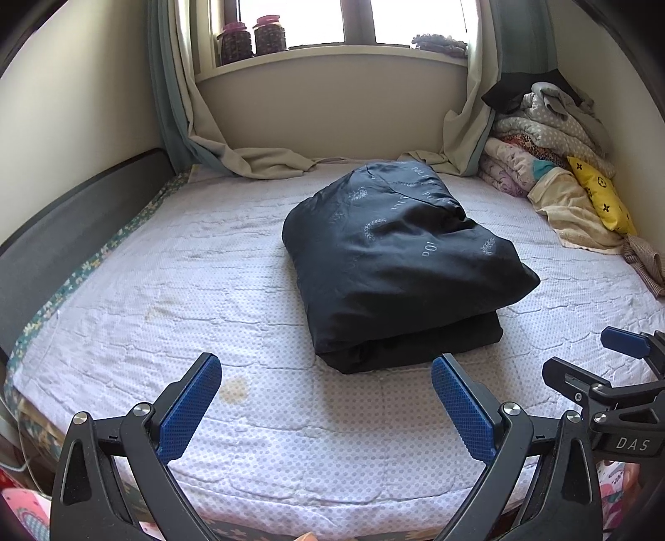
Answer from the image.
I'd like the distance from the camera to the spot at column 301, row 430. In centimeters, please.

Somewhere near 22.2 centimeters.

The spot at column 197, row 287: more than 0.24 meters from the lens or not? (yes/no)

Yes.

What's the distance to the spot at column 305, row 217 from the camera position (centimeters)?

Close to 39.0 centimeters.

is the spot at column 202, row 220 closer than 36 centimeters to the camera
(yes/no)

No.

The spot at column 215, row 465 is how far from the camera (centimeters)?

Roughly 18.7 centimeters from the viewpoint.

